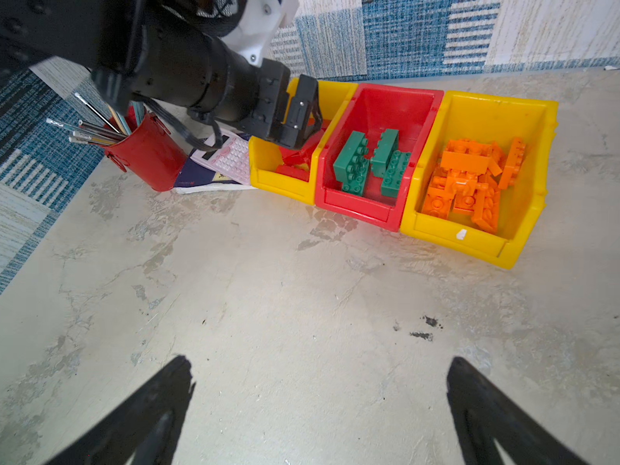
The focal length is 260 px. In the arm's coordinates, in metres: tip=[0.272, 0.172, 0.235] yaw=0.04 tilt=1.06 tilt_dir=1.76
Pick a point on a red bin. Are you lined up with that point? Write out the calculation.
Red bin: pixel (358, 209)
Going straight down, the gripper lands at: (369, 397)
Offset right in the picture ≈ 0.011 m, ignoring height (the point only appears left of the landing spot because of the viewpoint)
Offset up in the picture ≈ 0.196 m
Picture right, in the arm's axes = (cos(yaw), sin(yaw)) = (cos(0.04), sin(0.04)) = (0.999, 0.040)
Picture up, in the arm's axes = (-sin(yaw), cos(yaw)) = (-0.040, 0.999)
Move = offset right × picture right + offset up × picture up = 0.011 × (0.999, 0.040) + 0.196 × (-0.040, 0.999) = (0.003, 0.196) m
Goal = tip + move = (0.272, 0.172) + (0.003, 0.196) = (0.275, 0.368) m
Distance to move = √(0.003² + 0.196²) = 0.196 m
Lined up (within 0.02 m)? 0.196 ≥ 0.02, so no
